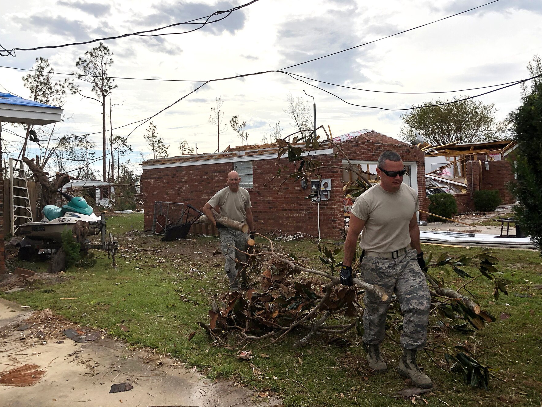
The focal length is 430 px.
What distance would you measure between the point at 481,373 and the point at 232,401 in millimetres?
1952

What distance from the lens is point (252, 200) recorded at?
14.9 metres

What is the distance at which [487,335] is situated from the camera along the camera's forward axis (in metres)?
4.53

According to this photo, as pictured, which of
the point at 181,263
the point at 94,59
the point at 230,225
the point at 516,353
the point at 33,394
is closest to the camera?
the point at 33,394

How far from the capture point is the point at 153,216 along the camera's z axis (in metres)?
17.0

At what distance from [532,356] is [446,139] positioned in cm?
3744

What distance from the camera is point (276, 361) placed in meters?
3.99

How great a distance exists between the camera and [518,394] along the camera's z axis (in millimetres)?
3298

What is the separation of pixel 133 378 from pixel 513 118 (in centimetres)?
431

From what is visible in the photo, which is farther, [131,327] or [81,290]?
[81,290]

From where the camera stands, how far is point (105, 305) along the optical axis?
5923mm

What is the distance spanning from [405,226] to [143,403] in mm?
2498

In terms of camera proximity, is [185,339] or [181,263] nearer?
[185,339]

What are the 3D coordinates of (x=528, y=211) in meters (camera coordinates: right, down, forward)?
(2.40, 0.07, 3.97)

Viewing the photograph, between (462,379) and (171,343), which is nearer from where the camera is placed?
(462,379)

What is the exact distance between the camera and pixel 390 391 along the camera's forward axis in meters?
3.37

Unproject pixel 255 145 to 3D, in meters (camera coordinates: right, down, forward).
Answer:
(-0.59, -2.15, 15.99)

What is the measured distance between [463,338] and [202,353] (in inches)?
107

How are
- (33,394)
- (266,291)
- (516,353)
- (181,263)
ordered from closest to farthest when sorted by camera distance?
1. (33,394)
2. (516,353)
3. (266,291)
4. (181,263)

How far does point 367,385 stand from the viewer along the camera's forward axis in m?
3.49

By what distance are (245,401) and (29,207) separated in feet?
25.0

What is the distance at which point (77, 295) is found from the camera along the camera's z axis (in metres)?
6.43

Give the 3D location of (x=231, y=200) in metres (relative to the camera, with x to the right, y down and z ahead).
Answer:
(-0.59, -0.05, 6.38)
